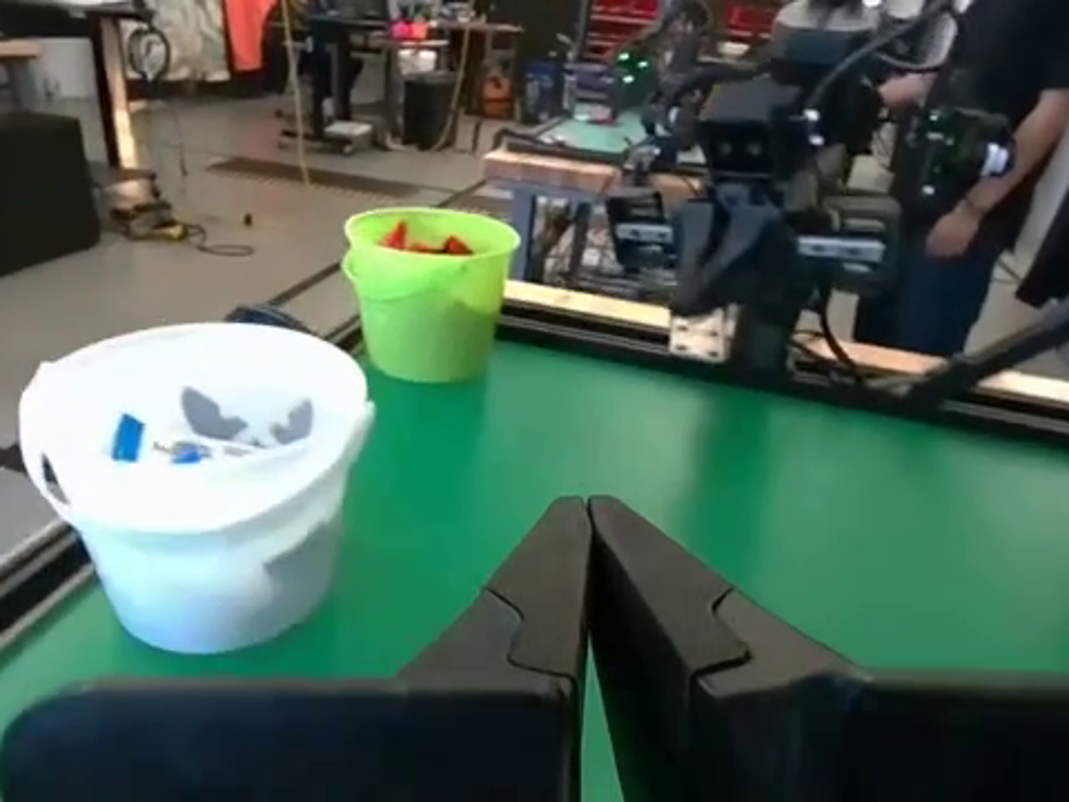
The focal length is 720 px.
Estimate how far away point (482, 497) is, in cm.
48.0
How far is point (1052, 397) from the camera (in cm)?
67.5
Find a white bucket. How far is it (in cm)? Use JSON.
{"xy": [206, 533], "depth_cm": 30.0}
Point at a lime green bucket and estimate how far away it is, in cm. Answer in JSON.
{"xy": [428, 297], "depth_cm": 56.5}
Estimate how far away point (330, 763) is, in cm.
3.6
